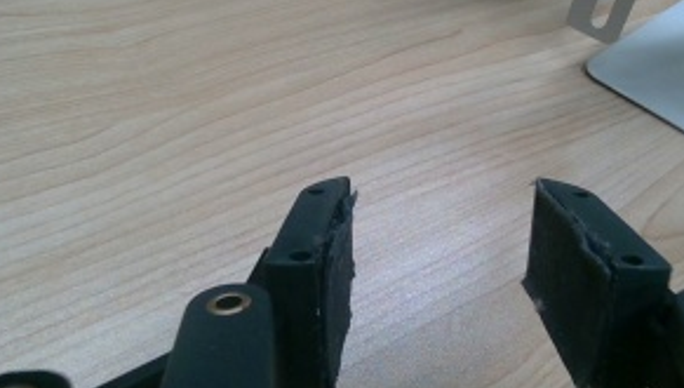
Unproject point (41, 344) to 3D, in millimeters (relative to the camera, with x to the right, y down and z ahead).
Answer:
(-76, 38, 137)

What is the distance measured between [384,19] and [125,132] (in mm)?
127

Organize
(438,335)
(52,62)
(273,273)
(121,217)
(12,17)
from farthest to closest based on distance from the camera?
(12,17)
(52,62)
(121,217)
(438,335)
(273,273)

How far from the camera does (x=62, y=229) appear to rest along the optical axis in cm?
16.1

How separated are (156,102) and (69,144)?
33 mm

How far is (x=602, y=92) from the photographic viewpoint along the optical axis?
0.21 meters

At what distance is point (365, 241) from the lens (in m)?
0.16

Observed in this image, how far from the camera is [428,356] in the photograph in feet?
0.44

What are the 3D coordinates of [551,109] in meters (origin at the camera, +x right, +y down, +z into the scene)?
(0.087, -0.035, 0.203)

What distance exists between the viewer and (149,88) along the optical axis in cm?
20.6

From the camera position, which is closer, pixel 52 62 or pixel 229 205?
pixel 229 205

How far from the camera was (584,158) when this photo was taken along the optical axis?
0.18 meters

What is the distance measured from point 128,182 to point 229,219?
3.8cm

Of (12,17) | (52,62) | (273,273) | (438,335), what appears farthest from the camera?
(12,17)

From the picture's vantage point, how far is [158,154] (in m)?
0.18

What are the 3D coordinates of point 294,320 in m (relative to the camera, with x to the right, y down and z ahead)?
(-0.006, 0.018, 0.074)

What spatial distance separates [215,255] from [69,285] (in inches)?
1.53

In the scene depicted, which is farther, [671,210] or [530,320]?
[671,210]

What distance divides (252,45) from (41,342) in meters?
0.14

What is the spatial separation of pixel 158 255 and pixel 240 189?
33mm

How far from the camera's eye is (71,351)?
5.34 inches

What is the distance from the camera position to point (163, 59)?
0.713 ft
